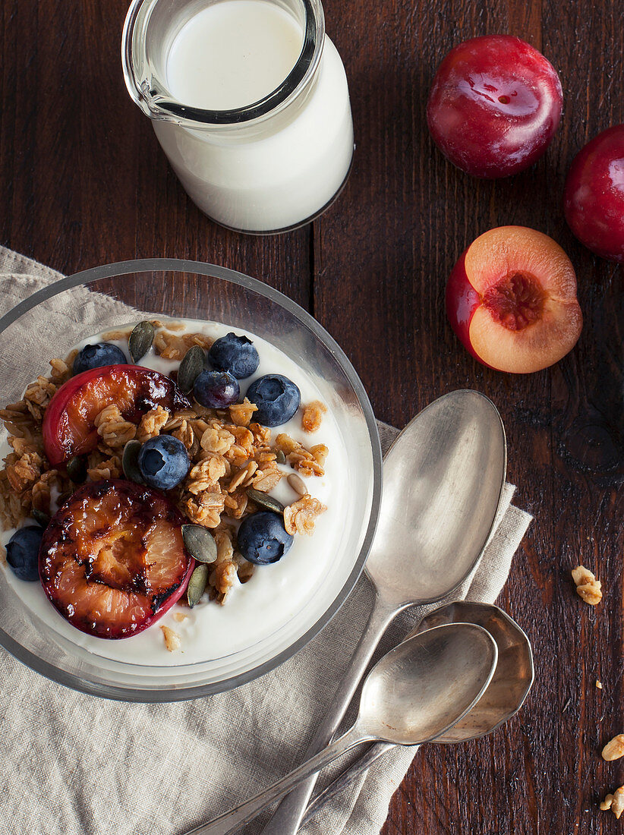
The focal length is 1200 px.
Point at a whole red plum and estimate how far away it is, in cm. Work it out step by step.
Location: (493, 105)
Edges: (475, 175), (512, 36)
Size in the image = √((512 − 475)² + (175 − 36)²) = 144 px
Physical size ≈ 4.8 cm
Distance = focal length × physical size ÷ size in the image = 1200 × 4.8 ÷ 144 = 40.0 cm
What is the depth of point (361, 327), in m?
0.42
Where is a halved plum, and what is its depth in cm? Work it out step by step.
Location: (115, 558)
Edges: (89, 633), (138, 486)
Size in the image = √((138 − 89)² + (633 − 486)²) = 155 px
Physical size ≈ 4.3 cm
Distance = focal length × physical size ÷ size in the image = 1200 × 4.3 ÷ 155 = 33.3 cm
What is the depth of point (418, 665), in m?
0.39
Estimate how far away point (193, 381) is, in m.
0.36
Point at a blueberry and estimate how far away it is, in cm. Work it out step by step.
Location: (263, 537)
Edges: (254, 514), (272, 562)
Size in the image = √((272 − 254)² + (562 − 514)²) = 51 px
Physical size ≈ 1.5 cm
Distance = focal length × physical size ÷ size in the image = 1200 × 1.5 ÷ 51 = 35.3 cm
